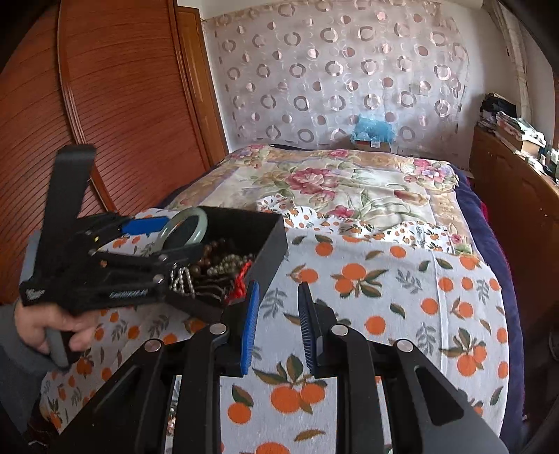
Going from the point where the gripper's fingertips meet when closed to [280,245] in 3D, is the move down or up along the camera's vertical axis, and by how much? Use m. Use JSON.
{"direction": "up", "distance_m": 0.025}

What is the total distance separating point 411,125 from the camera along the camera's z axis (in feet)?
4.616

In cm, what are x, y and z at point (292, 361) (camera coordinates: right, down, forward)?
(1.3, 11.4, 16.9)

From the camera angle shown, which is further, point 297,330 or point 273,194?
point 273,194

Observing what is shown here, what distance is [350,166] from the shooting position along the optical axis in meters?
1.078

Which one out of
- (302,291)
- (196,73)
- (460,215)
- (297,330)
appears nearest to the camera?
(302,291)

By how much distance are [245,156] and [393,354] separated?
4.457 ft

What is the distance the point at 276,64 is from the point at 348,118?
824mm

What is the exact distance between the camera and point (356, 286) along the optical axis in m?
0.218

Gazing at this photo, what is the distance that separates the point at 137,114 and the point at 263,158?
79.3 cm

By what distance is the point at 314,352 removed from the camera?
0.072 m

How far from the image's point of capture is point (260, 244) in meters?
0.264

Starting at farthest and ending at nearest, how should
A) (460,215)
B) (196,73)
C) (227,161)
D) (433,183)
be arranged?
(196,73)
(227,161)
(433,183)
(460,215)

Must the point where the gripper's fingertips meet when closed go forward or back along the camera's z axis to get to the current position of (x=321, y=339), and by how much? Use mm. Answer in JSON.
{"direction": "back", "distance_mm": 54}

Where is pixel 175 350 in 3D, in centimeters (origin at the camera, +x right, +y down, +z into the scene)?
(-3.9, 4.3, 6.6)

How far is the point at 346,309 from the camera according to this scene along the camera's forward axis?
200mm

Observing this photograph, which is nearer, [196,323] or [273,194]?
[196,323]

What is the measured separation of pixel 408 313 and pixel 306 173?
0.990 m

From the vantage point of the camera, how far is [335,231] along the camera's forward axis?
686 mm

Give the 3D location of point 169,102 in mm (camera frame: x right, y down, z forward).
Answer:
(-595, -729, 898)

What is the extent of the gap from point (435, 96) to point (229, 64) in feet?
6.256

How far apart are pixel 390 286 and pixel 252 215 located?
178 mm

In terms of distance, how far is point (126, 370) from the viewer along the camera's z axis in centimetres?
4.7

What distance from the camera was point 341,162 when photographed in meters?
1.114

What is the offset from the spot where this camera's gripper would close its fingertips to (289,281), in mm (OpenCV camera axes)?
(11, 15, 110)

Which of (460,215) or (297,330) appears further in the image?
(460,215)

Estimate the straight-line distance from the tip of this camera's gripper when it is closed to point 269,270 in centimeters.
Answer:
9.9
